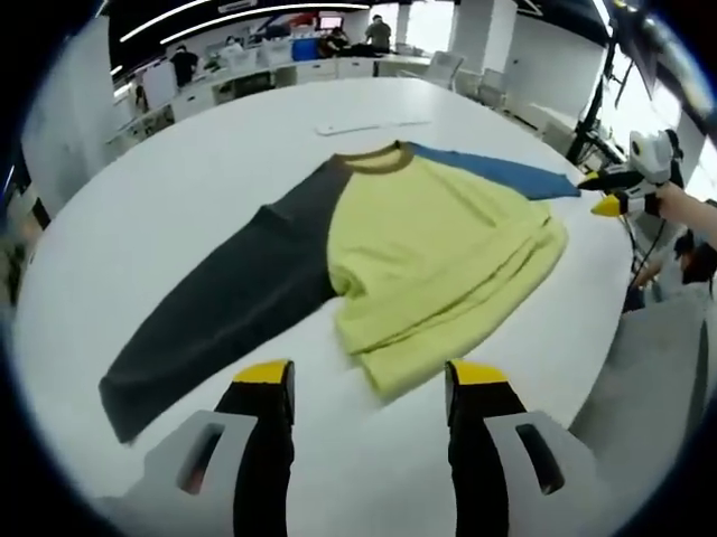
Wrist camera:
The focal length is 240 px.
### Which is the more distant of the spot at (327, 104) and the spot at (353, 436)?
spot at (327, 104)

### Is the spot at (462, 280) less than 4.3in from the camera?
no

### What depth would a depth sensor at the camera report for the spot at (420, 418) (inches)? Leave out the unit.
5.8

### Is the spot at (324, 322) in front of the spot at (462, 216), as seen from the camera?
yes

### Depth of the spot at (368, 358) from the viewer (inches)? Leave out the unit.
6.6

